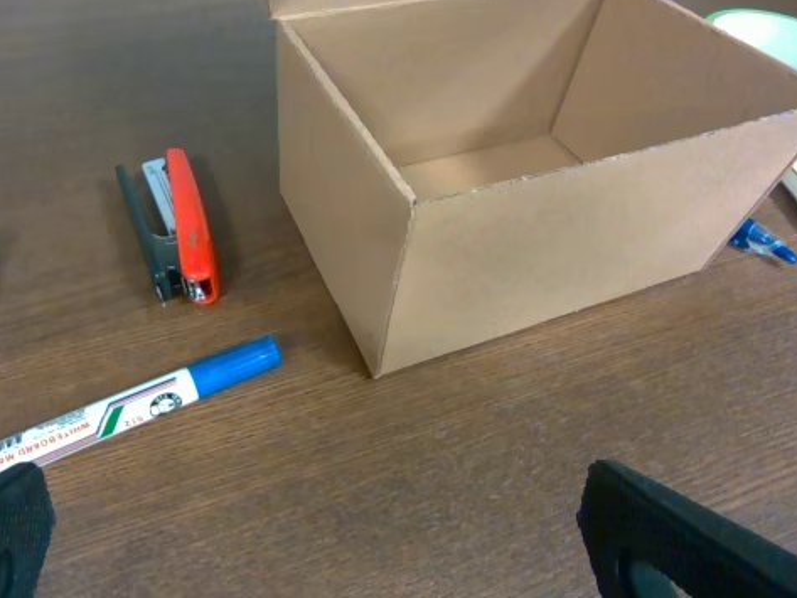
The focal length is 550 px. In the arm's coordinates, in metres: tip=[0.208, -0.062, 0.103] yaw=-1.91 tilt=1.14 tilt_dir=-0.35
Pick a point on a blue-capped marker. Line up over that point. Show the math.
Blue-capped marker: pixel (132, 406)
Where the gripper would land: below the picture
Offset right in the picture ≈ -0.073 m
Offset up in the picture ≈ 0.068 m
Picture right, in the arm's axes = (cos(yaw), sin(yaw)) = (cos(-1.91), sin(-1.91)) = (-0.333, -0.943)
Picture up, in the arm's axes = (-sin(yaw), cos(yaw)) = (0.943, -0.333)
Move = offset right × picture right + offset up × picture up = -0.073 × (-0.333, -0.943) + 0.068 × (0.943, -0.333) = (0.088, 0.046) m
Goal = tip + move = (0.208, -0.062) + (0.088, 0.046) = (0.296, -0.016) m
Length of the move = √(0.088² + 0.046²) = 0.099 m
Lined up to begin with (within 0.02 m)? 0.099 ≥ 0.02, so no
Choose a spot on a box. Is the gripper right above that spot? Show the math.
Box: pixel (541, 137)
Where the gripper would land: below the picture
Offset right in the picture ≈ 0.146 m
Offset up in the picture ≈ 0.274 m
Picture right, in the arm's axes = (cos(yaw), sin(yaw)) = (cos(-1.91), sin(-1.91)) = (-0.333, -0.943)
Picture up, in the arm's axes = (-sin(yaw), cos(yaw)) = (0.943, -0.333)
Move = offset right × picture right + offset up × picture up = 0.146 × (-0.333, -0.943) + 0.274 × (0.943, -0.333) = (0.210, -0.229) m
Goal = tip + move = (0.208, -0.062) + (0.210, -0.229) = (0.418, -0.291) m
Length of the move = √(0.210² + (-0.229)²) = 0.311 m
Lined up (within 0.02 m)? 0.311 ≥ 0.02, so no
